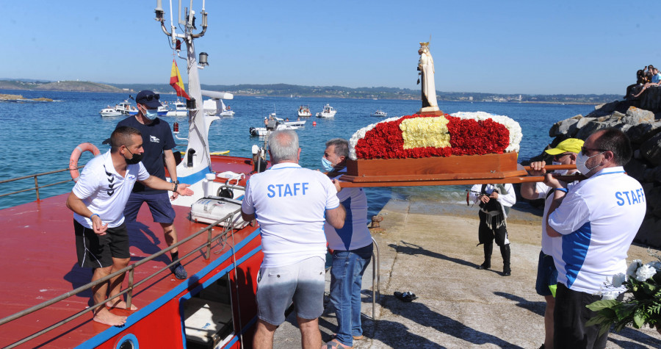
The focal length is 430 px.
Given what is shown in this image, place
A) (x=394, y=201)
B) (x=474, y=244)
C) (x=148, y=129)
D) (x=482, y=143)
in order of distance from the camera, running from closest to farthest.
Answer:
(x=482, y=143), (x=148, y=129), (x=474, y=244), (x=394, y=201)

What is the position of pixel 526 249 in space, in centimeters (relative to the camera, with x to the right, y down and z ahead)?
(422, 161, 916)

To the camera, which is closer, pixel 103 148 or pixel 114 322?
pixel 114 322

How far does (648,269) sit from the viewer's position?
2697mm

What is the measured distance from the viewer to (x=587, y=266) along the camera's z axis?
3.22 metres

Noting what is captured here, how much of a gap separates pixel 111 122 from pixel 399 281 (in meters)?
72.6

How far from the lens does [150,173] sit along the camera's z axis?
5402mm

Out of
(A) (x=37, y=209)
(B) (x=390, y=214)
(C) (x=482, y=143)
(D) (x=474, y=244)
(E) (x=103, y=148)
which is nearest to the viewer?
(C) (x=482, y=143)

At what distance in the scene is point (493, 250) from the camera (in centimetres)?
881

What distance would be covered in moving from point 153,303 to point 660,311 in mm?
4328

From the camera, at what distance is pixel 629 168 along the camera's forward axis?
16078 mm

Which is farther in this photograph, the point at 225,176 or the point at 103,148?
the point at 103,148

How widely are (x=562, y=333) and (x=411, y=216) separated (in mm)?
10527

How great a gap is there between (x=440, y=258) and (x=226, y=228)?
15.1ft

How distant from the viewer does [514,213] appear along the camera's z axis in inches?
658

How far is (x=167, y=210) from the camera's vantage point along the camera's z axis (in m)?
5.20

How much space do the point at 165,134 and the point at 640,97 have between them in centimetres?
2217

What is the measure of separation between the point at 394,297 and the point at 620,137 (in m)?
3.78

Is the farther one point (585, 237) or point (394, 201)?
point (394, 201)

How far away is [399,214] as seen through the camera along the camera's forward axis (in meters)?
14.2

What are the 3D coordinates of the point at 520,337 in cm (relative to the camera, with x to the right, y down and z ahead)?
(220, 189, 495)

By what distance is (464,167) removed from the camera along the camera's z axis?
3.86 metres

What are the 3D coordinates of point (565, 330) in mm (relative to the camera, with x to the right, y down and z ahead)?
(1817, 1211, 3303)
